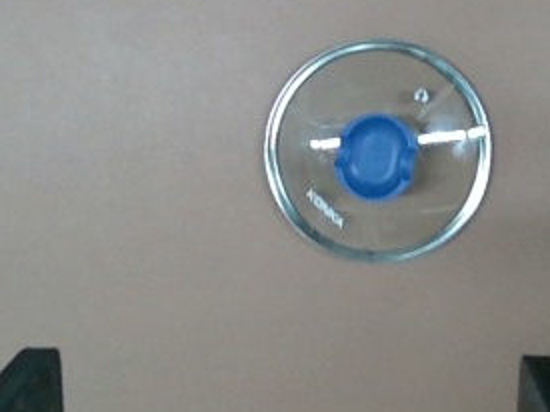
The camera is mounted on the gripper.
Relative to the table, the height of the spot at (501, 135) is zero inches.
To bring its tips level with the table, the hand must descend seventeen inches.
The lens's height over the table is twenty-three inches.
